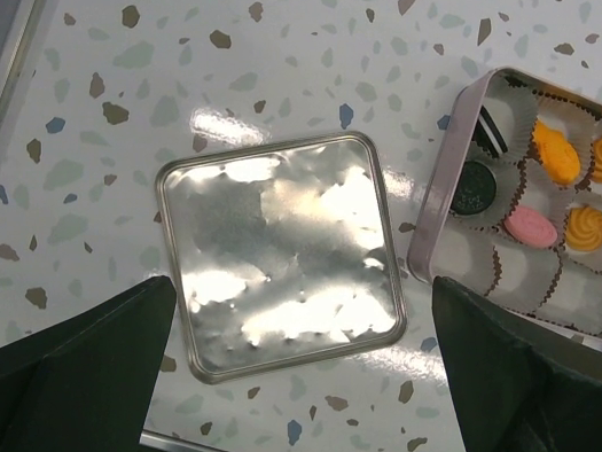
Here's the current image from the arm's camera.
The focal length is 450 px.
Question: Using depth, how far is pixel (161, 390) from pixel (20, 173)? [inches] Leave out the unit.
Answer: 8.3

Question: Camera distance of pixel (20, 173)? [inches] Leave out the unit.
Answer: 14.6

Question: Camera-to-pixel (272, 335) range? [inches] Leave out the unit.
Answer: 15.0

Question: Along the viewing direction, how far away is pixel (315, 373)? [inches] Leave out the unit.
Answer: 15.2

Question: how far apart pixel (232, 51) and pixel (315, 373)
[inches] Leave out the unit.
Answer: 11.1

